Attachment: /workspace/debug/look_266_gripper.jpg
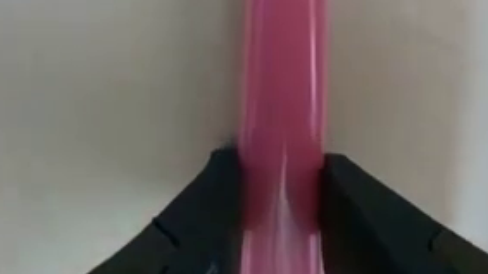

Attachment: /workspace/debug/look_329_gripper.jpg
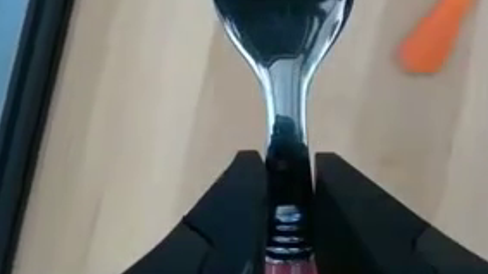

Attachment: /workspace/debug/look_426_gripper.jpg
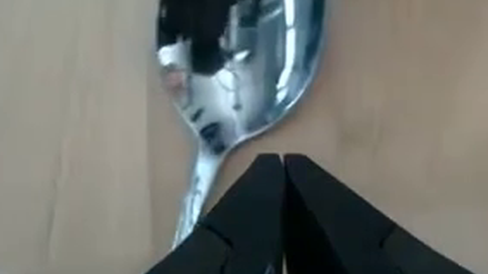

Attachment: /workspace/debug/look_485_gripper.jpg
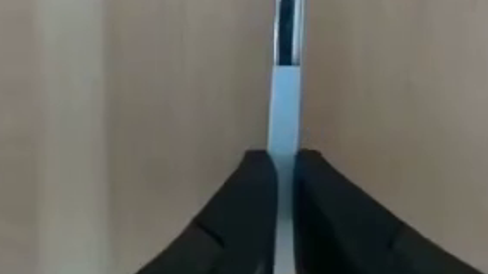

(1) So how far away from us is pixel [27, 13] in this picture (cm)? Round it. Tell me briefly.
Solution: It's roughly 9 cm from the lens.
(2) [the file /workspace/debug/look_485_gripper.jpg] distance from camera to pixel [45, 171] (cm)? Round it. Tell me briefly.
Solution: Approximately 9 cm.
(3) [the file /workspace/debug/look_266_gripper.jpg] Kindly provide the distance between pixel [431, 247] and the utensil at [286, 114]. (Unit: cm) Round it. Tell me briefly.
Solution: I'd say 3 cm.
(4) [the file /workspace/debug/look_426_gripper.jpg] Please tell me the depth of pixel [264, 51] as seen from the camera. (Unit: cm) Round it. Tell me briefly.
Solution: About 13 cm from the camera.
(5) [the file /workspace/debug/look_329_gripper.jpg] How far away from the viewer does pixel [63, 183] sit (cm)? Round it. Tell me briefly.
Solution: 35 cm.
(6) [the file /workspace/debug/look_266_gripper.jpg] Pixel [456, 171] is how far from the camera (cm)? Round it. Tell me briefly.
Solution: Estimated at 11 cm.
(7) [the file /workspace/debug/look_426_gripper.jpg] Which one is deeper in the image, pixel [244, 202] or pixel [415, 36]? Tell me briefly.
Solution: That's pixel [415, 36].
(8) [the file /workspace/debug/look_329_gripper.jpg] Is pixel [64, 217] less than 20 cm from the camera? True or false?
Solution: False.
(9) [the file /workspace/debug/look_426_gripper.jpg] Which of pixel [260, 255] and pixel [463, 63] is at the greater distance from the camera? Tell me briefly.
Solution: pixel [463, 63]
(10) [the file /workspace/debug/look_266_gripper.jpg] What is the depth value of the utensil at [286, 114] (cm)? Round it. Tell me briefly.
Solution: 9 cm or so.
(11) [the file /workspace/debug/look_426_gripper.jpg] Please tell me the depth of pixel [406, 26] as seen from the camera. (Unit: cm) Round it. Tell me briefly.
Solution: Estimated at 14 cm.
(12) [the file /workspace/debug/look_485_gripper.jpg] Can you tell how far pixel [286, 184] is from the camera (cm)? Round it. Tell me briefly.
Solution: Pixel [286, 184] sits about 10 cm away.
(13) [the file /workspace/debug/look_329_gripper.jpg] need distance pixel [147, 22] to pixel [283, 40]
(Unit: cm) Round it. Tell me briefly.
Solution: Around 26 cm, point to point.
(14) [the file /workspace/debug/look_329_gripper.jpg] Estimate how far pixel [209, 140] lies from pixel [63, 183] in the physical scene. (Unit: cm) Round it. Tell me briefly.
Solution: 10 cm
